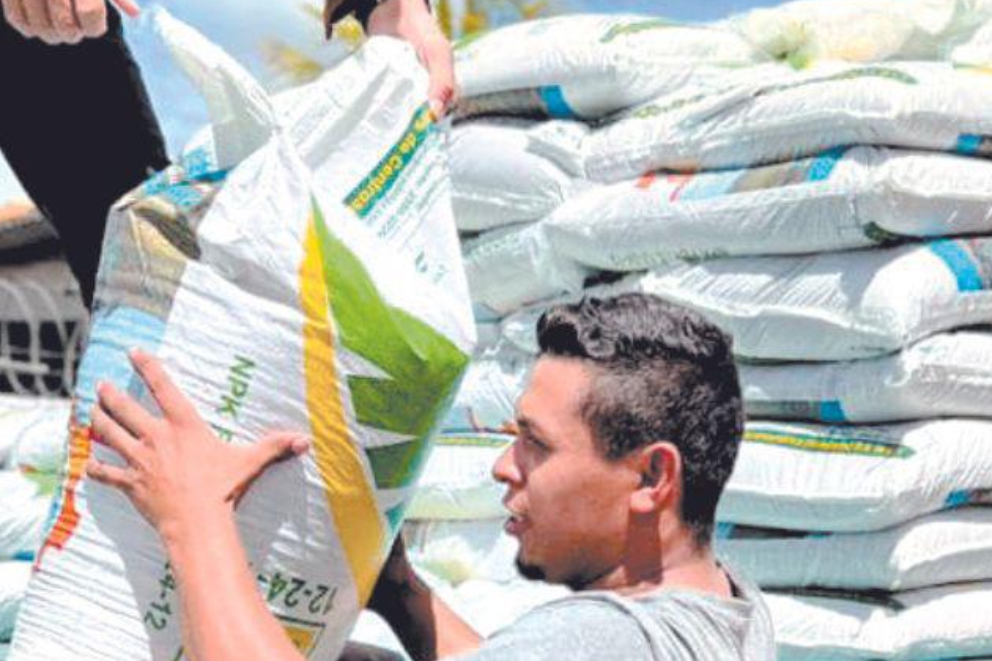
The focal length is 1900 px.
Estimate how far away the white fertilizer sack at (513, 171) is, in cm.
297.1
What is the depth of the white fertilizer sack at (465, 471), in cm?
283.6
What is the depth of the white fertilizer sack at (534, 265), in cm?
296.9
